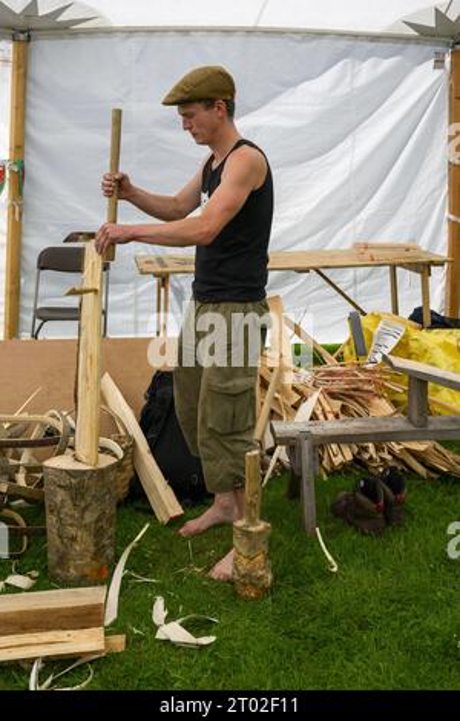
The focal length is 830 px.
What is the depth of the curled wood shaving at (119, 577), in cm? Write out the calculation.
Edge pixels: (144, 525), (108, 626)
Physical span ≈ 41.3 cm
Span in pixels = sqrt((144 - 108)^2 + (626 - 525)^2) = 107 px
Depth = focal length * physical span / span in pixels = 830 * 41.3 / 107 = 320.4 cm
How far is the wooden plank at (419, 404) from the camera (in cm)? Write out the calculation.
Edge pixels: (417, 377), (417, 426)
Physical span ≈ 23.3 cm
Span in pixels = 426 - 377 = 49 px
Depth = focal length * physical span / span in pixels = 830 * 23.3 / 49 = 394.7 cm
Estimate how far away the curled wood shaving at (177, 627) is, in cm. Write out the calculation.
Edge pixels: (155, 598), (214, 642)
Physical span ≈ 25.7 cm
Span in pixels = sqrt((214 - 155)^2 + (642 - 598)^2) = 74 px
Depth = focal length * physical span / span in pixels = 830 * 25.7 / 74 = 288.3 cm
